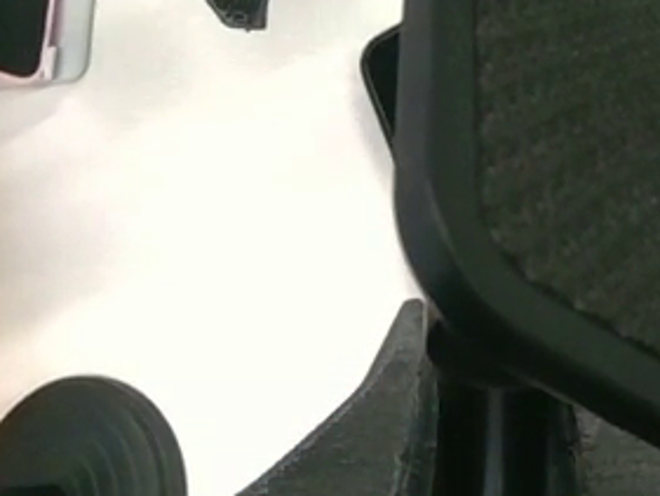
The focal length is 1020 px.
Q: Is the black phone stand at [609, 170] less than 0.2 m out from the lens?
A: Yes.
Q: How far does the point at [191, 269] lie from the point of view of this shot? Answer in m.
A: Approx. 0.50 m.
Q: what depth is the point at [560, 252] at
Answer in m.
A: Approx. 0.06 m.
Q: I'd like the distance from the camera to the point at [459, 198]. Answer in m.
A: Approx. 0.06 m.
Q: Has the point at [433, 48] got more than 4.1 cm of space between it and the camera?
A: Yes.
